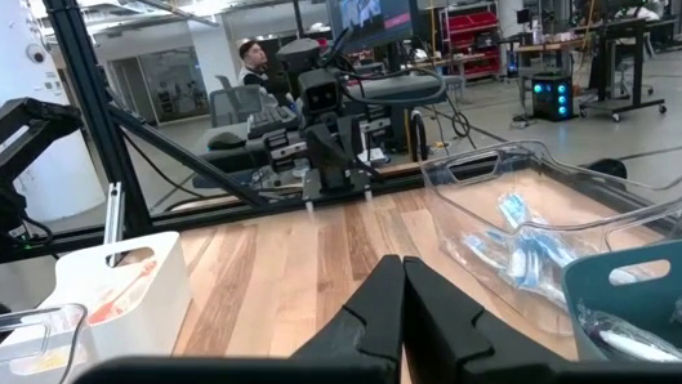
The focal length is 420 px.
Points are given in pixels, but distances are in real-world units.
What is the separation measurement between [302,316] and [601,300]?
0.277 metres

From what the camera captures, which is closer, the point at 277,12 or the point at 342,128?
the point at 342,128

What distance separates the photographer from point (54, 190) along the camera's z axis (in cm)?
389.2

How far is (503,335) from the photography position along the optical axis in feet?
0.207

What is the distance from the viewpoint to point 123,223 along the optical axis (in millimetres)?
718

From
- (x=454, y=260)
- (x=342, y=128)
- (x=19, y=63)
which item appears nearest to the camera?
(x=454, y=260)

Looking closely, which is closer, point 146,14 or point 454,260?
point 454,260

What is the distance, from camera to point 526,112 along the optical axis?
4.837m

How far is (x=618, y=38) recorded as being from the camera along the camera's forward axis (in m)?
4.020

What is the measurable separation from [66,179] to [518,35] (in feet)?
15.953

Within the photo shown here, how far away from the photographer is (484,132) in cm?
437.3

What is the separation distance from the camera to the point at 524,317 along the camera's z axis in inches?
14.53

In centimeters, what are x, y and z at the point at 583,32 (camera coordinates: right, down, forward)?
(245.8, -161.4, 413.1)

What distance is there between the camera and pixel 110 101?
710 mm

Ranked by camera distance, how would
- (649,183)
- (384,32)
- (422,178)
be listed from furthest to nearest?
(649,183)
(384,32)
(422,178)

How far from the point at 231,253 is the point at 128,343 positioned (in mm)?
282

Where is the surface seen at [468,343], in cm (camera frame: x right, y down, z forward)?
(1.9, 2.3, 6.1)

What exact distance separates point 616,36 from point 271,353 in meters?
4.855

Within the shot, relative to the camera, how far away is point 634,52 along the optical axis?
4026mm

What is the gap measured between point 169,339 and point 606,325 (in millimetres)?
382

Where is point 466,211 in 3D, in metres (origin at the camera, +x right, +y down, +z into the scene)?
(0.170, 0.027, 0.559)

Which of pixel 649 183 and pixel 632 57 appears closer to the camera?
pixel 649 183

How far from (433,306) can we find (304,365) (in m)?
0.046
